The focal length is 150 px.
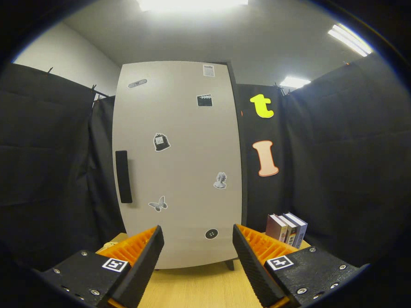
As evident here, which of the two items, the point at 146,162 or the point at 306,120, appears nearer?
the point at 146,162

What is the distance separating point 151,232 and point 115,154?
0.23 m

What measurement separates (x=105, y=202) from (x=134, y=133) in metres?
0.94

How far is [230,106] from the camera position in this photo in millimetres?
402

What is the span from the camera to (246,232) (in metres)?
0.12

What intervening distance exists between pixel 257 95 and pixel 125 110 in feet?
3.32

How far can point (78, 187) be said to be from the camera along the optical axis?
30.48 inches

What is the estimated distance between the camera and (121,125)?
0.31 metres

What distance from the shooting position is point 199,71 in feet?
1.25

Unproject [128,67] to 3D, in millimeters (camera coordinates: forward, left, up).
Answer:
(321, 211, 285)

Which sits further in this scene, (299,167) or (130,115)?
(299,167)

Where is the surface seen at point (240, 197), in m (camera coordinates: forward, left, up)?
(0.388, -0.095, -0.135)

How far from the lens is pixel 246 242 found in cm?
9.9

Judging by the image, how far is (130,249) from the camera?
0.268 ft

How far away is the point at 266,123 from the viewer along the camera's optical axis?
3.313 ft

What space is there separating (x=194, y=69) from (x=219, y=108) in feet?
0.53

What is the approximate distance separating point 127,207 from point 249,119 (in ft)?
3.17

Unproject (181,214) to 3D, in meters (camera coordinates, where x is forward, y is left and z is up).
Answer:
(0.338, 0.057, -0.167)

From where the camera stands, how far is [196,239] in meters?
0.34

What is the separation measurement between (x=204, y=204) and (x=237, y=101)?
1.108ft

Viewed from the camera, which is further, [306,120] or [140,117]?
[306,120]
